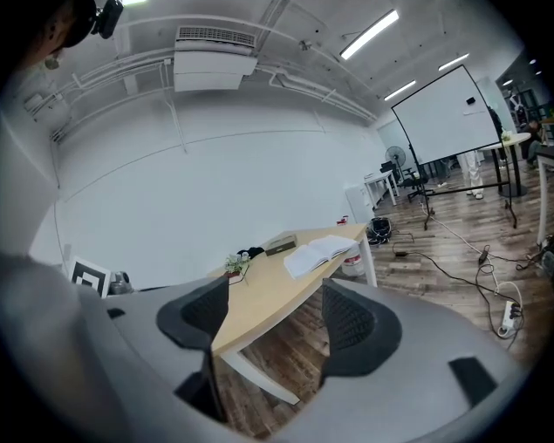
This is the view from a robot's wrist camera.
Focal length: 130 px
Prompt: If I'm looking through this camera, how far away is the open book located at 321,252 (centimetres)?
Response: 63.0cm.

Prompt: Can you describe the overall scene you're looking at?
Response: I'm looking at an indoor workspace with white walls, pipes along the ceiling and a wood-look floor. Between my gripper's jaws is a light wooden table with an open book and a small plant on it. Farther back on the right are a whiteboard on a stand, other tables, a fan and cables on the floor.

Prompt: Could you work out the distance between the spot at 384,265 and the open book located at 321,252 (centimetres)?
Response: 121.0cm.

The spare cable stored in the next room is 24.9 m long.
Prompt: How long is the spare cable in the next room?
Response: 24.9 m

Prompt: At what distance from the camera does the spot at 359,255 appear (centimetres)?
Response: 132.0cm.

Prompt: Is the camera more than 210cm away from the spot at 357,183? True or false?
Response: True.

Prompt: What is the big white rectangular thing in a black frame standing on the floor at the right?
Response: A whiteboard

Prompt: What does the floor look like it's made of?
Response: Wood planks

